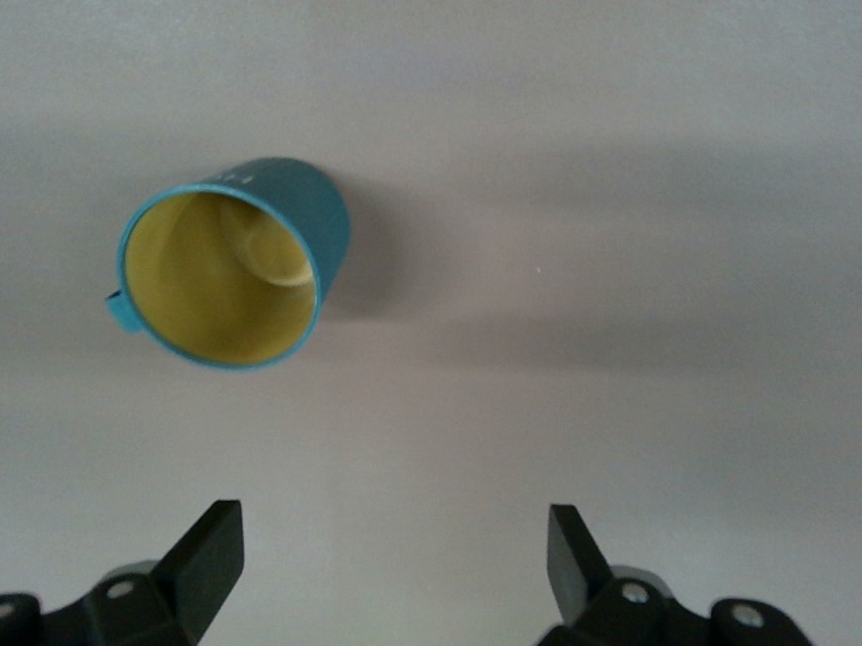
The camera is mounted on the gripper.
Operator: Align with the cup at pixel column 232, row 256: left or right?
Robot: left
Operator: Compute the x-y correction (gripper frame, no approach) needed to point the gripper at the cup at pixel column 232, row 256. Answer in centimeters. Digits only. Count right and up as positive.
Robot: (-10.6, 8.3)
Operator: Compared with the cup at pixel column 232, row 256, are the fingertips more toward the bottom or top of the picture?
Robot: bottom
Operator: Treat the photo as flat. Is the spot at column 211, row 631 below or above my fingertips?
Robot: below
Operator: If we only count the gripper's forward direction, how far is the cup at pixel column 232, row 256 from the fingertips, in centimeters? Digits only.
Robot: 15.1
